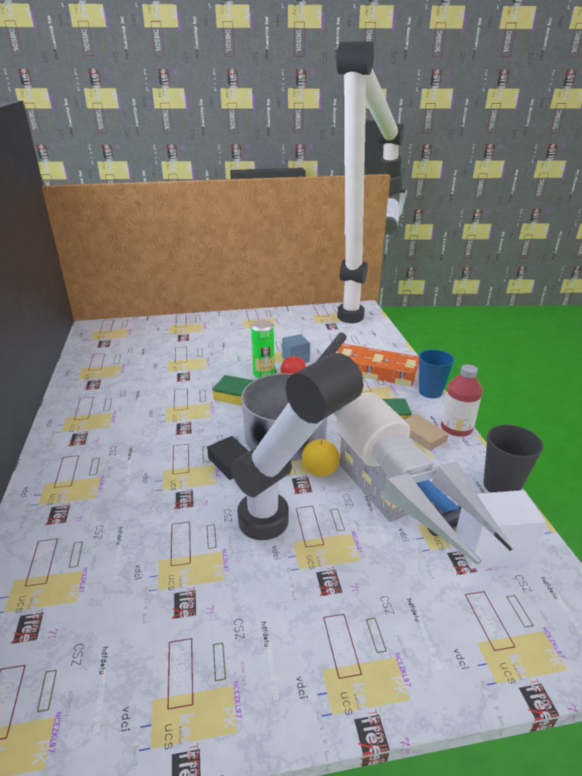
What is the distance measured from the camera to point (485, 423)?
8.578ft

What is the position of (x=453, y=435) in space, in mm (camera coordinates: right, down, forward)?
(330, 96, 1060)

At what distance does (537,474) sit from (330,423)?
1.597 meters

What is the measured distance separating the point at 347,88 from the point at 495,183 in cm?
265.0

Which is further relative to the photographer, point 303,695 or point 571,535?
point 571,535

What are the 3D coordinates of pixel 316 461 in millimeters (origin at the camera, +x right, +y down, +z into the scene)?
(45, 130, 920)

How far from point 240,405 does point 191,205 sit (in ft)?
1.981

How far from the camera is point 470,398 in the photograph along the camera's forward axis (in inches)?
39.66

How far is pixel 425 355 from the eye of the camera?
118.1 cm

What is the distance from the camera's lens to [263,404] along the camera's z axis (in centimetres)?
109.9

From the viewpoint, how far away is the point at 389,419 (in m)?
0.645

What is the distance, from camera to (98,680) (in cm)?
64.4

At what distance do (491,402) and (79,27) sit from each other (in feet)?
9.960

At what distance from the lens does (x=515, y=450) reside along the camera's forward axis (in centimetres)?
92.8

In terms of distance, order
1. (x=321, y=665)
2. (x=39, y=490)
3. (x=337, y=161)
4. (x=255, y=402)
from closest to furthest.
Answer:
(x=321, y=665) < (x=39, y=490) < (x=255, y=402) < (x=337, y=161)

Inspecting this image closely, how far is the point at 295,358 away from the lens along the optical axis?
1216 millimetres

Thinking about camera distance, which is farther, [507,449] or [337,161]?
[337,161]
